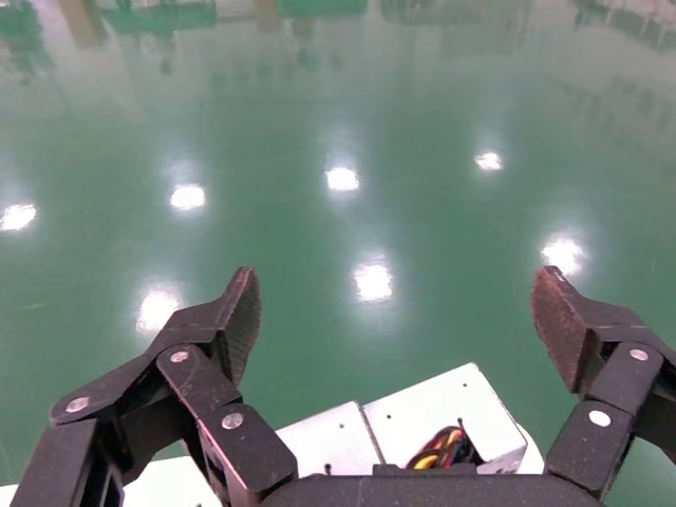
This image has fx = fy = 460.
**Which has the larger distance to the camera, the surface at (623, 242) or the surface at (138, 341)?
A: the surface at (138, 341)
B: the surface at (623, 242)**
B: the surface at (623, 242)

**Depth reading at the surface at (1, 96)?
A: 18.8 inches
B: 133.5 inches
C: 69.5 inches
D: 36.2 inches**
C: 69.5 inches

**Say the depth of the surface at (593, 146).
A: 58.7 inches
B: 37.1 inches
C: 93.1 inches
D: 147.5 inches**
A: 58.7 inches

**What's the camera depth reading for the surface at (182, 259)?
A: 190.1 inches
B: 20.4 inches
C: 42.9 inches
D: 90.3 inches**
C: 42.9 inches

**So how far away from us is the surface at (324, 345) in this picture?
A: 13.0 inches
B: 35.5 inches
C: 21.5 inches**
B: 35.5 inches

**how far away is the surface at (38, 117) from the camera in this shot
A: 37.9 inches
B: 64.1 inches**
B: 64.1 inches

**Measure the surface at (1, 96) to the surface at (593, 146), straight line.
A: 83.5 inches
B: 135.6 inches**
A: 83.5 inches

